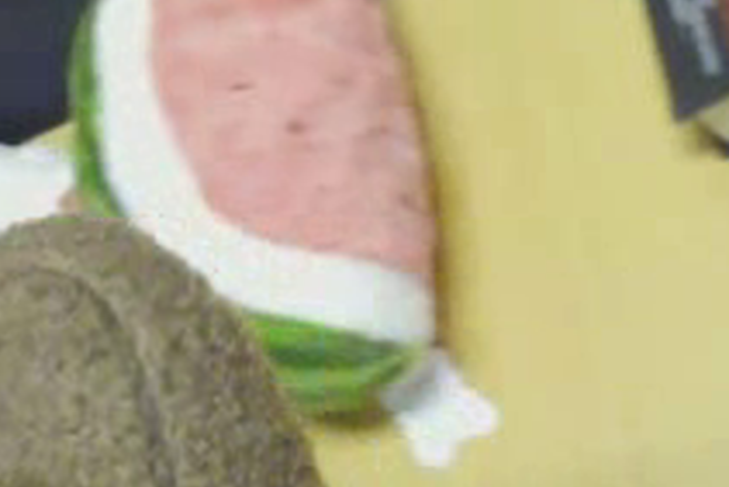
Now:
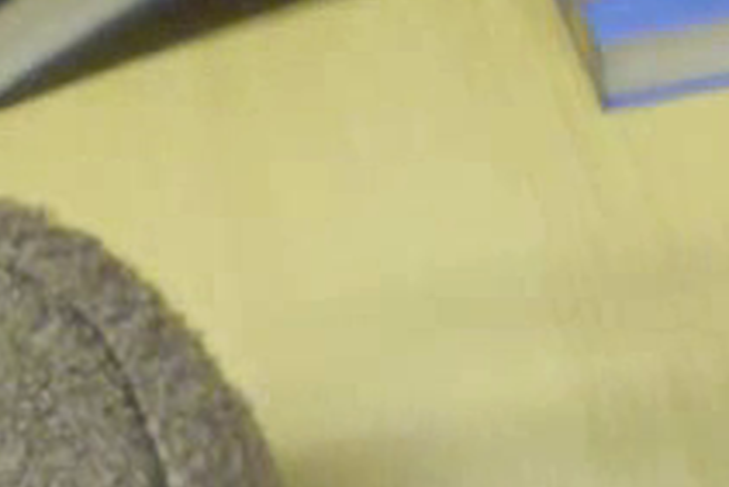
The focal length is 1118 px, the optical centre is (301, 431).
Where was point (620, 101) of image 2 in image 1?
out of view
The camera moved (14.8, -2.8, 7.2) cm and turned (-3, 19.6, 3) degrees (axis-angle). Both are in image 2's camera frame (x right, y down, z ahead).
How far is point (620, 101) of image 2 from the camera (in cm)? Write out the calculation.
Same point in image 1: out of view, so can't triangulate
Estimated depth ~ 32.9 cm
